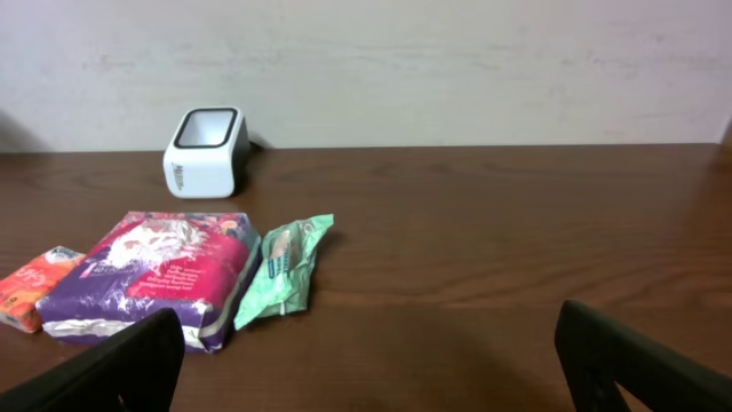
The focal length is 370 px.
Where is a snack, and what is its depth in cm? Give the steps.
Position in the image: (174, 261)
Opposite edges: (64, 280), (247, 282)
Size in the image = √((247 - 64)² + (282 - 280)²) = 183 px
True size ≈ 13.4 cm
Depth = focal length × true size / size in the image = 370 × 13.4 / 183 = 27.1 cm
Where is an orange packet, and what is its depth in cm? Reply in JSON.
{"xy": [37, 278], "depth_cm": 31.1}
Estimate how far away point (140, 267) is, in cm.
27.6
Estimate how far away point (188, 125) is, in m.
0.493
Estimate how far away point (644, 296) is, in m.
0.316
